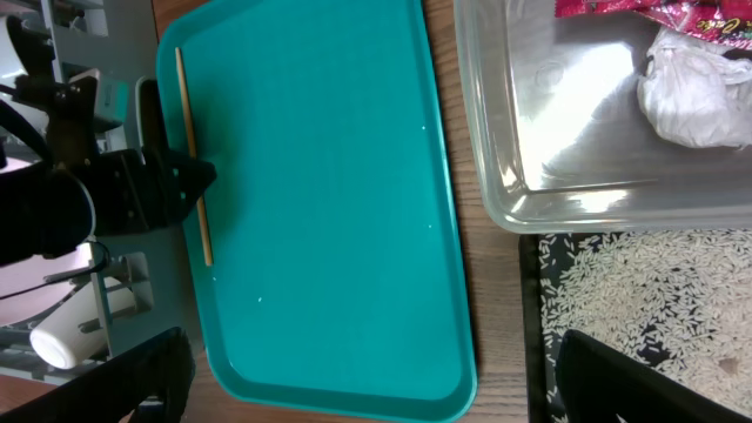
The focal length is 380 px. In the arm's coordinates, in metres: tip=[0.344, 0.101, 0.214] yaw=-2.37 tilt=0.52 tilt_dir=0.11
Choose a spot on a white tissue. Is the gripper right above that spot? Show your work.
White tissue: pixel (696, 86)
Spot straight below the gripper: (490, 224)
Offset right in the picture ~ 0.110 m
Offset up in the picture ~ 0.088 m
Picture right, in the arm's axes = (cos(yaw), sin(yaw)) = (cos(-2.37), sin(-2.37)) = (-0.717, -0.697)
Picture up, in the arm's axes = (-sin(yaw), cos(yaw)) = (0.697, -0.717)
Move = offset right * picture right + offset up * picture up = 0.110 * (-0.717, -0.697) + 0.088 * (0.697, -0.717) = (-0.018, -0.140) m
Goal = tip + move = (0.344, 0.101) + (-0.018, -0.140) = (0.326, -0.039) m
Distance to move = sqrt((-0.018)**2 + (-0.140)**2) = 0.141 m
Lined up (within 0.02 m)? 0.141 >= 0.02, so no
